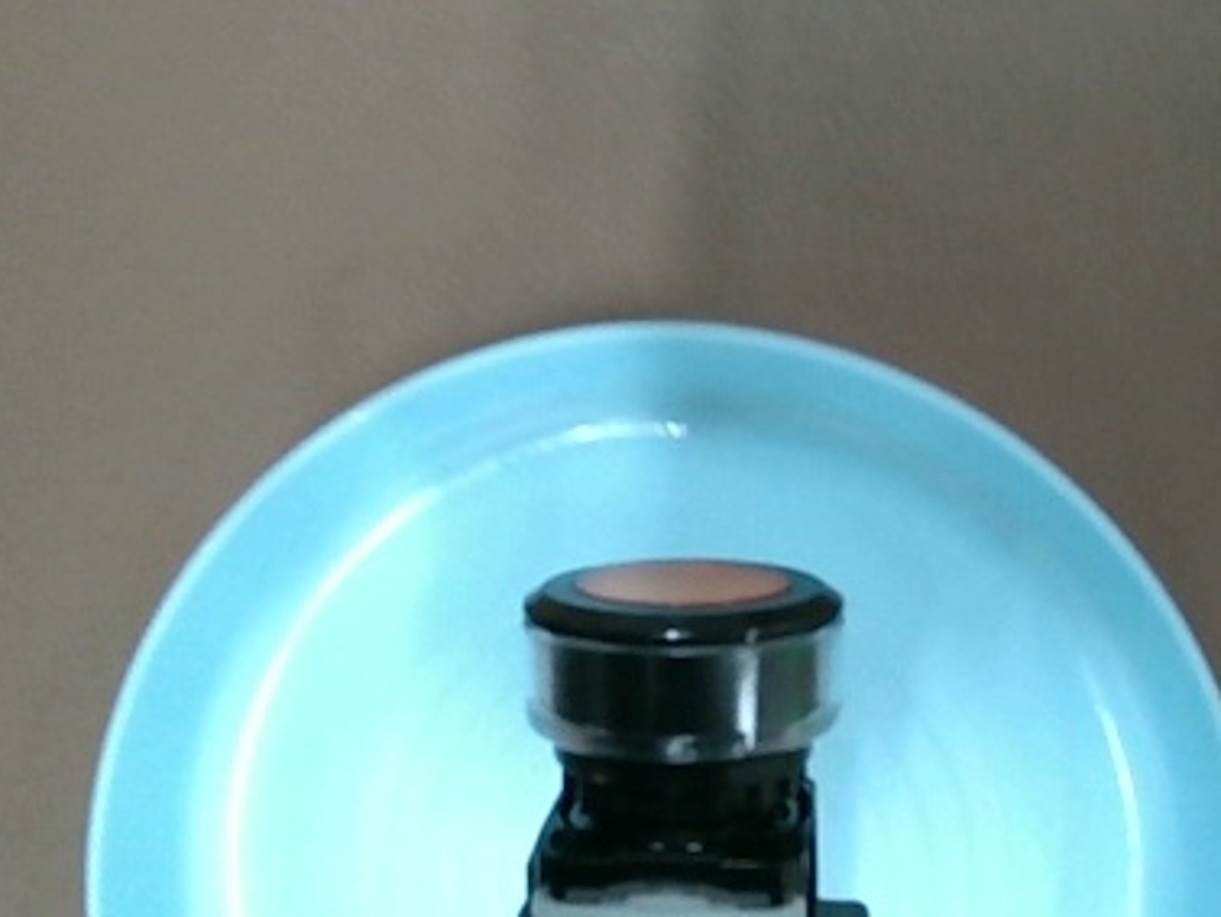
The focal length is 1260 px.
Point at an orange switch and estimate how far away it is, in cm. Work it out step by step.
Position in the image: (681, 665)
Edge pixels: (536, 886), (811, 886)
Apparent size = 811 - 536 = 275 px
True size: about 2.7 cm
Distance from the camera = focal length * true size / apparent size = 1260 * 2.7 / 275 = 12.4 cm
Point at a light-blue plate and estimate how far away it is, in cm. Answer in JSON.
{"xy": [306, 759], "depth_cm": 20.8}
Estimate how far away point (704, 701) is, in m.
0.121
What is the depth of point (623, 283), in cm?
21.0
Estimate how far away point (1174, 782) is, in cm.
20.0
